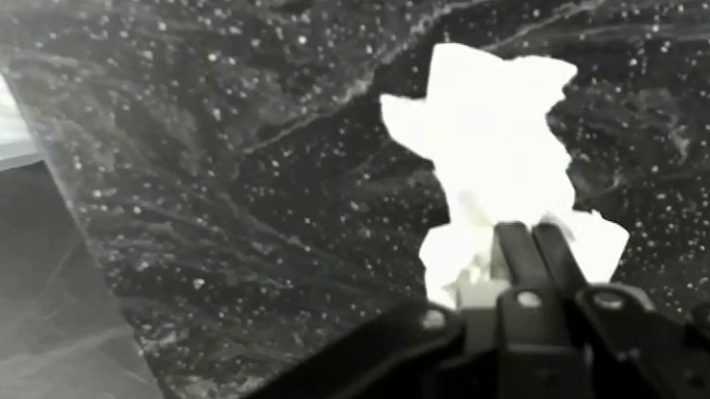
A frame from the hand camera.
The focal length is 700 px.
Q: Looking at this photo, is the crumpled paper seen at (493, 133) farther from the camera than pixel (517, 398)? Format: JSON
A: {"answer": true}
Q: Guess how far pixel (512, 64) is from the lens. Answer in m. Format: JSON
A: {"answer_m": 0.165}
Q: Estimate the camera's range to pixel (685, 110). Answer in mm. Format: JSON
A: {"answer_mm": 167}
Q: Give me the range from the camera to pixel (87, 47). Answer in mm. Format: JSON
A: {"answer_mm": 179}
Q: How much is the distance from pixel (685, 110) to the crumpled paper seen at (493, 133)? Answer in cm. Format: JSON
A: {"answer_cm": 4.7}
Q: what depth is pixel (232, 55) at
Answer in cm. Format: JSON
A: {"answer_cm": 17.5}
